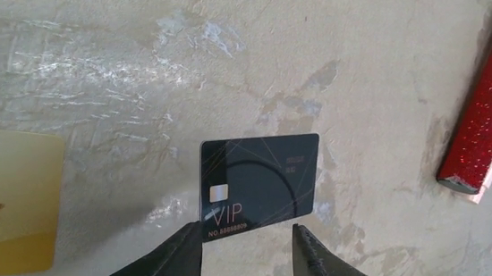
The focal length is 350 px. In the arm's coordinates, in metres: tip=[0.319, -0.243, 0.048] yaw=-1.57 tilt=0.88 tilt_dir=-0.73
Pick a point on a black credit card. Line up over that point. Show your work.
Black credit card: pixel (256, 180)
Going straight down, the gripper lands at: (201, 207)
Offset right in the image: about 0.035 m
Offset up in the image: about 0.008 m
Image right, in the arm's axes = (cos(yaw), sin(yaw)) = (cos(-1.57), sin(-1.57)) = (0.001, -1.000)
Image up, in the arm's axes = (-sin(yaw), cos(yaw)) = (1.000, 0.001)
Move = offset right * image right + offset up * image up = 0.035 * (0.001, -1.000) + 0.008 * (1.000, 0.001) = (0.008, -0.035) m
Goal = tip + move = (0.319, -0.243) + (0.008, -0.035) = (0.327, -0.278) m
Length of the move = sqrt(0.008^2 + (-0.035)^2) = 0.036 m
Lined up before the move (within 0.02 m)? 0.036 >= 0.02, so no
